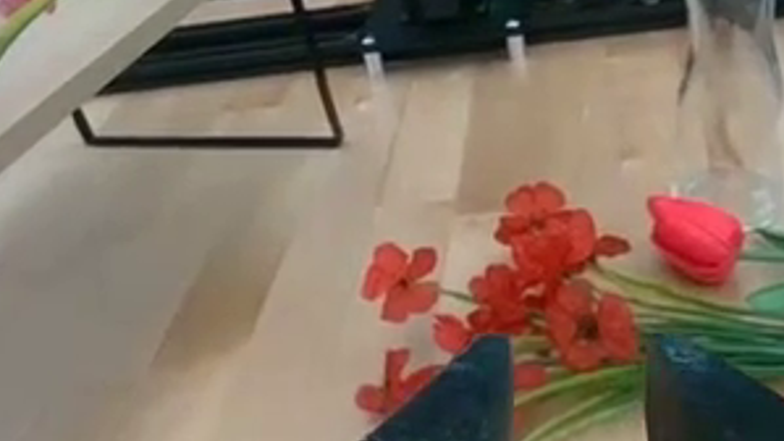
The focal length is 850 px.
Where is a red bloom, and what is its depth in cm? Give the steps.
Position in the image: (399, 271)
Edge pixels: (399, 248), (399, 321)
Apparent size = 321 - 248 = 73 px
True size ≈ 3.4 cm
Depth = focal length * true size / apparent size = 850 * 3.4 / 73 = 39.6 cm
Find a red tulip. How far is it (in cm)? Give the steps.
Position in the image: (696, 229)
Edge pixels: (654, 227), (738, 255)
Apparent size = sqrt((738 - 654)^2 + (255 - 227)^2) = 89 px
True size ≈ 4.0 cm
Depth = focal length * true size / apparent size = 850 * 4.0 / 89 = 38.2 cm
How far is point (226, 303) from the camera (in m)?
0.45
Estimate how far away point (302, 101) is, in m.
0.62
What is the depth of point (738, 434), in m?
0.07
